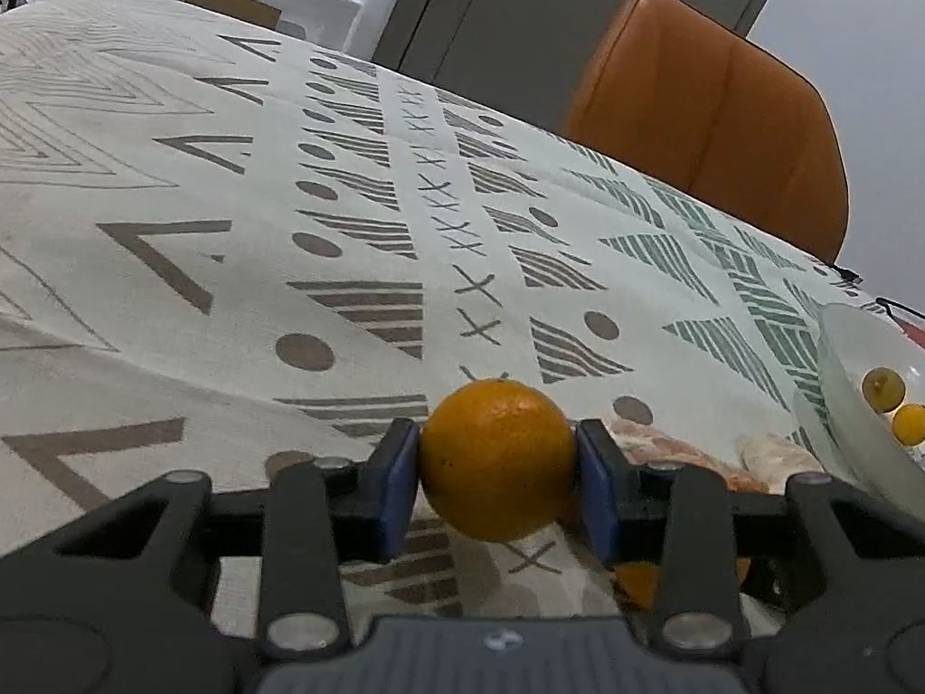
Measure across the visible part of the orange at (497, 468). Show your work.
Actual size ≈ 3.4 cm
Opposite edges: (497, 380), (497, 540)
Size in pixels = 540 − 380 = 160 px
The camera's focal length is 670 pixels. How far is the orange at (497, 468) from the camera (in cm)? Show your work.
Depth = focal length × actual size / size in pixels = 670 × 3.4 / 160 = 14.2 cm
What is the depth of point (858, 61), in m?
1.302
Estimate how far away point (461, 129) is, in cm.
43.4
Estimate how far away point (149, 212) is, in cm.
20.7
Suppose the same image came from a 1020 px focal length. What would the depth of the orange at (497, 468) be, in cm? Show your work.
Depth = focal length × actual size / size in pixels = 1020 × 3.4 / 160 = 21.7 cm
